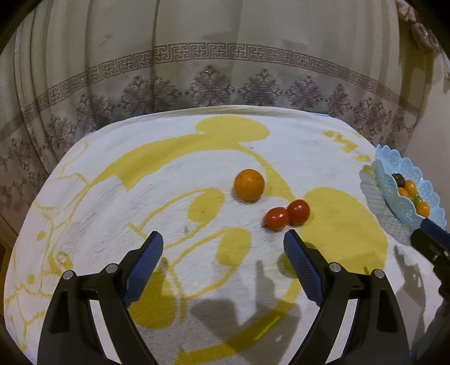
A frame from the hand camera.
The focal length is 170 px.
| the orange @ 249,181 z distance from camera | 20.1 centimetres |
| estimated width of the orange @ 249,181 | 3.7 centimetres |
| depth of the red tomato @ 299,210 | 17.9 centimetres |
